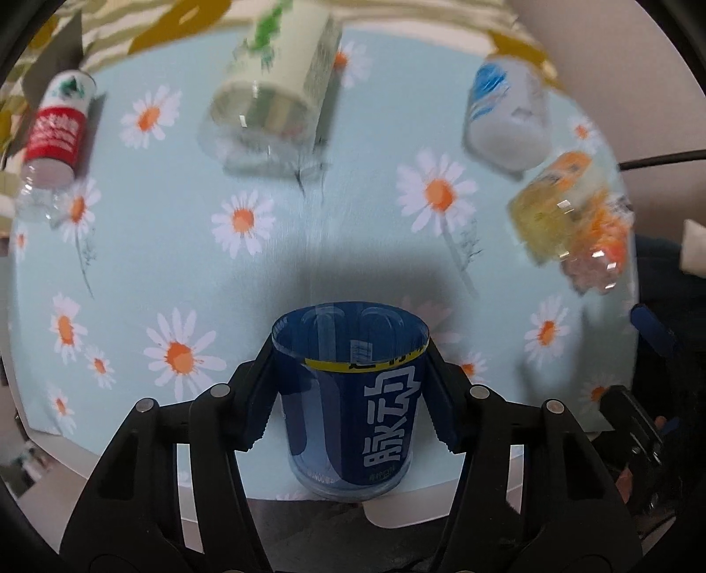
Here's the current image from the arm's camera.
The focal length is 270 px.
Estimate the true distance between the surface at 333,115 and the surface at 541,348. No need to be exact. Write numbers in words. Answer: twenty-five centimetres
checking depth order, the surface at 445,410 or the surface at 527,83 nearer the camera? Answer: the surface at 445,410
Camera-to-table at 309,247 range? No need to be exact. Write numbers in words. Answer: sixteen centimetres
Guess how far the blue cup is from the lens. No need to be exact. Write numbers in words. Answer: eight centimetres
